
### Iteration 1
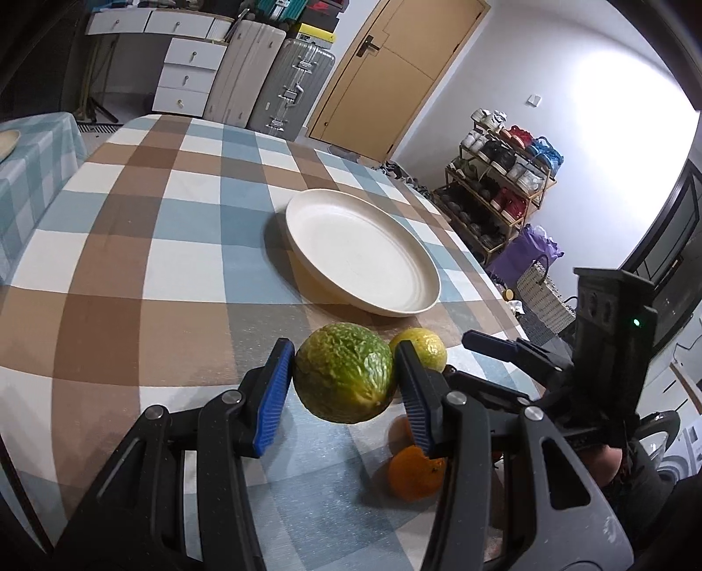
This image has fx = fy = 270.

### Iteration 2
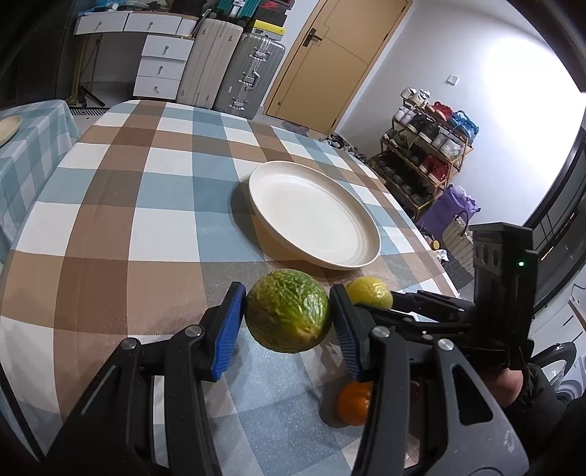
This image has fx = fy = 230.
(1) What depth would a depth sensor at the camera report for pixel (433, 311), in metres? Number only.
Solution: 0.185
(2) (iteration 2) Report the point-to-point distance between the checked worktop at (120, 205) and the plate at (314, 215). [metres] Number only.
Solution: 0.245
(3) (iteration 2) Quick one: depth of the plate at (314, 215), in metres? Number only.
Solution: 0.313
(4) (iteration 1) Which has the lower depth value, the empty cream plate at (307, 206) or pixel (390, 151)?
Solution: empty cream plate at (307, 206)
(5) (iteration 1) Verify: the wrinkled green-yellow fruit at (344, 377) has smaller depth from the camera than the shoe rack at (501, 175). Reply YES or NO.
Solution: YES
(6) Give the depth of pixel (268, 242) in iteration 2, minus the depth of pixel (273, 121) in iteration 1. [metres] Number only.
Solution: -1.214
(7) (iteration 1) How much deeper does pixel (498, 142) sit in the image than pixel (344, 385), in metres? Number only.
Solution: 1.289
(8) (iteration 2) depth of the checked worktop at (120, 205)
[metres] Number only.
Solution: 0.183
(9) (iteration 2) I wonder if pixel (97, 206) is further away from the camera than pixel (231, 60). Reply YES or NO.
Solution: NO
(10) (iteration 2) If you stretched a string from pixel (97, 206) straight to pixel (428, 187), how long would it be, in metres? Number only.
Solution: 1.876
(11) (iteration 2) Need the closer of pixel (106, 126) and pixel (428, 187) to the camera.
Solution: pixel (106, 126)
